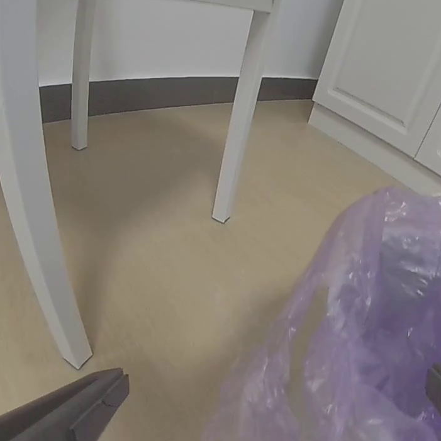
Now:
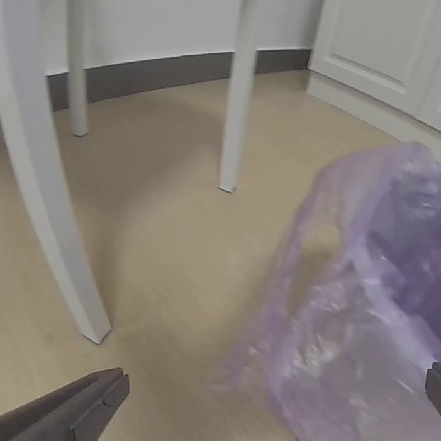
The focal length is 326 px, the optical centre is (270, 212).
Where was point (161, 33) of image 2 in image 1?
[169, 53]
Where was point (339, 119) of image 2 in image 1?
[338, 153]
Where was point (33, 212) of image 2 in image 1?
[20, 243]
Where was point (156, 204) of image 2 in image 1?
[147, 230]
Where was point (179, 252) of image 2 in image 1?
[166, 282]
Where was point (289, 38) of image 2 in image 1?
[296, 66]
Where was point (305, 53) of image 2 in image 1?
[310, 83]
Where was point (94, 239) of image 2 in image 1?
[82, 260]
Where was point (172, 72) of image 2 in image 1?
[177, 92]
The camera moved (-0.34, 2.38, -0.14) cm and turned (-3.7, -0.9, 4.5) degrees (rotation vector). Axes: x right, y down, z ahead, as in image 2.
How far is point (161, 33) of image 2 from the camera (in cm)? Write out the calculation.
Match in image 1: (169, 53)
Lens distortion: too large to triangulate
Depth by eye ~ 80.7 cm
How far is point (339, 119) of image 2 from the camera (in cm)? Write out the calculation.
Match in image 1: (338, 153)
Lens distortion: small
Without the rotation = (338, 153) rotated by (3.7, 0.9, -4.5) degrees = (339, 125)
Shift in y = 125 - 119 = 6 px, too small to triangulate
Depth by eye ~ 95.2 cm
